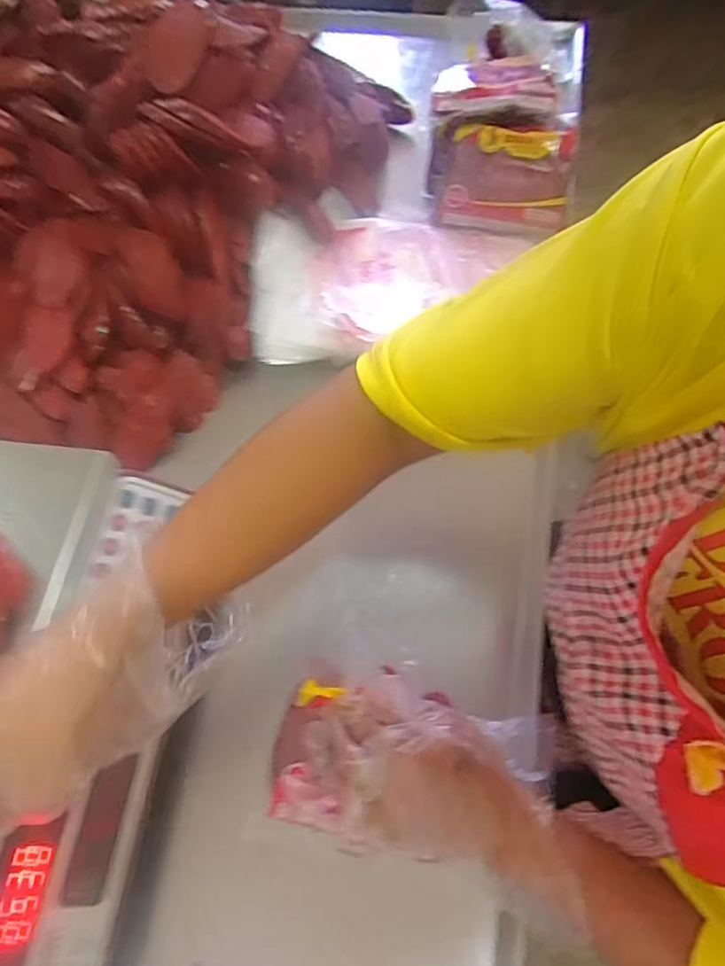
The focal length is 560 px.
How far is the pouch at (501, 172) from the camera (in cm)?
60.9
